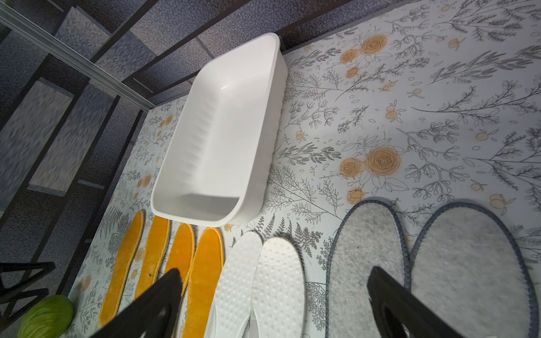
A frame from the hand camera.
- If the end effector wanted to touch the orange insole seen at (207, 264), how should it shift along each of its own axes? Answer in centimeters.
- 11.5 centimeters left / 19.4 centimeters down / 16.1 centimeters forward
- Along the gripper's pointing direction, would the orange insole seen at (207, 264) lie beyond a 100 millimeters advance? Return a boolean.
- True
